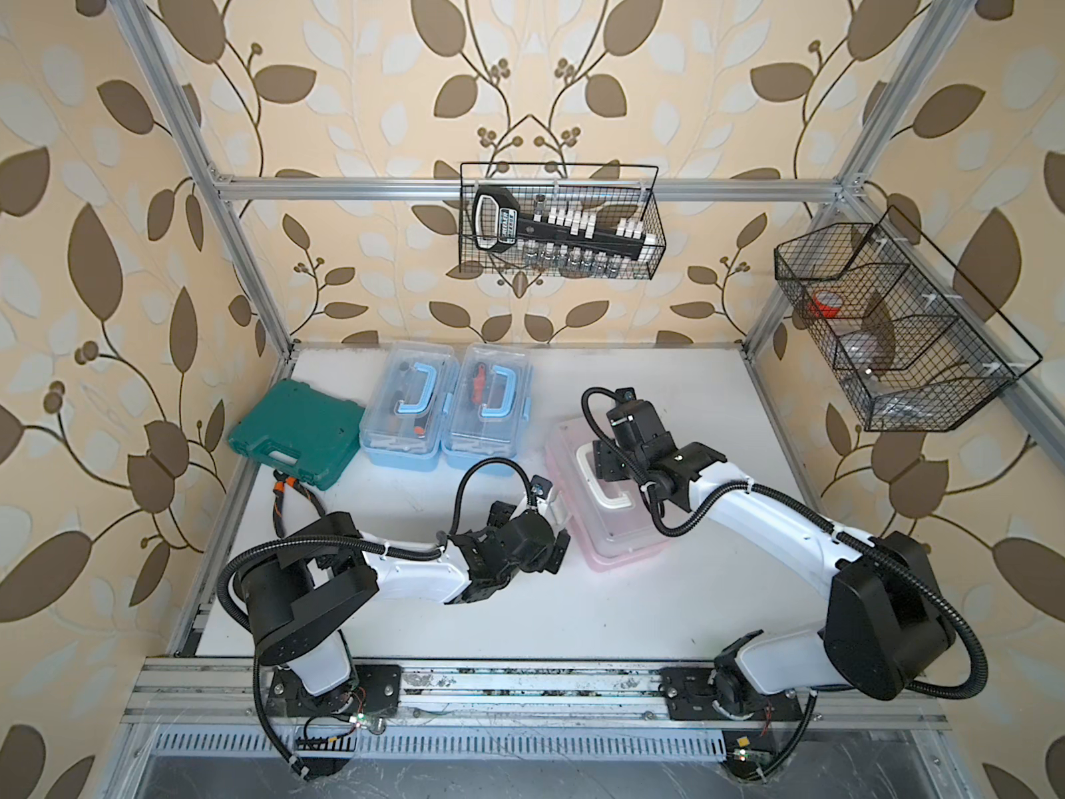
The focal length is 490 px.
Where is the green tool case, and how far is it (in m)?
(317, 432), 1.003 m
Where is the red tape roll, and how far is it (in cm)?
(827, 311), 82.8 cm
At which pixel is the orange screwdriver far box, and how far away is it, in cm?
(478, 384), 105.0 cm
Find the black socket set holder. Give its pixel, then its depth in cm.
(498, 222), 87.1 cm
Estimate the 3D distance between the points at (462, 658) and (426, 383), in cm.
50.1
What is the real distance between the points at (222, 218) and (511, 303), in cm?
62.6
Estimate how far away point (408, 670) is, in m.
0.79
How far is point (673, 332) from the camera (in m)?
1.24
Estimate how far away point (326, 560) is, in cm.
50.5
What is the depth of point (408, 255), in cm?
105.7
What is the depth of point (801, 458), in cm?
108.0
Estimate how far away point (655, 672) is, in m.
0.78
